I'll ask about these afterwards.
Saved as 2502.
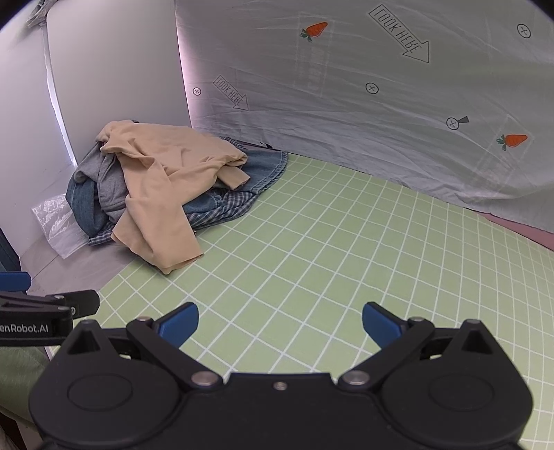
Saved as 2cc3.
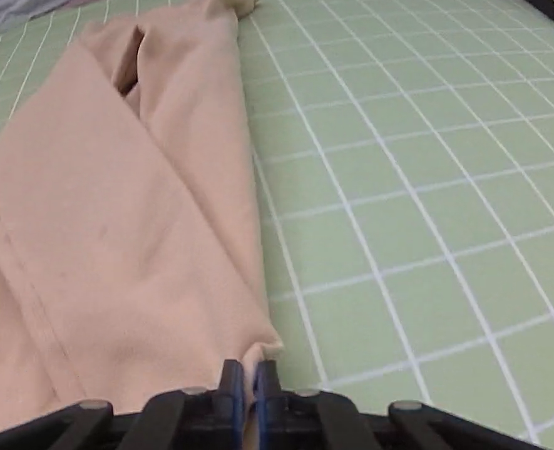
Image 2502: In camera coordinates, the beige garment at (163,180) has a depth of 38 cm.
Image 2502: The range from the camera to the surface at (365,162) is 57 cm.
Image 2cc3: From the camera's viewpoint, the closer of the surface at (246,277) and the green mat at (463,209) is the surface at (246,277).
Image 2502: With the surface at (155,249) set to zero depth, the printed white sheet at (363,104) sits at 17 cm.
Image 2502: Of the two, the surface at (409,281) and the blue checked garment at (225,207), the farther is the blue checked garment at (225,207).
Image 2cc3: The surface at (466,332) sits 19 cm from the camera.
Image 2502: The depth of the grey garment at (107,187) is 40 cm.
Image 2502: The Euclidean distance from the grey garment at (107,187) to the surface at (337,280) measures 44 cm.
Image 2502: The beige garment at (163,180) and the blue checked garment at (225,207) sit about 12 cm from each other.
